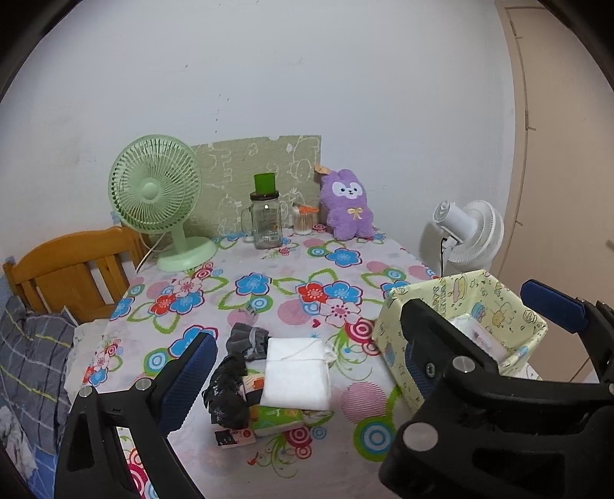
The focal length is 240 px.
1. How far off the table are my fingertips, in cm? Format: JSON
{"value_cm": 16.4}
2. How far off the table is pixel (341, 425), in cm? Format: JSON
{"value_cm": 0.0}
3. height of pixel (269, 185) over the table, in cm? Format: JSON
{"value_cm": 15.8}
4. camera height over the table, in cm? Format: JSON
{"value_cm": 26.1}
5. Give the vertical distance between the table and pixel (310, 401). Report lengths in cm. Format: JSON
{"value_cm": 3.7}
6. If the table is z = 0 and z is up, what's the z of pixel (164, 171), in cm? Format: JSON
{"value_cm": 24.0}
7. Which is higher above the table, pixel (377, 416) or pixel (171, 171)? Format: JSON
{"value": "pixel (171, 171)"}
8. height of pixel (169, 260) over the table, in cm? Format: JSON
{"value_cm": 1.9}
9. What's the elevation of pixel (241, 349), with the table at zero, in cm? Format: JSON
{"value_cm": 2.7}
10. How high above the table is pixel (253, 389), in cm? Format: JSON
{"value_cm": 3.0}
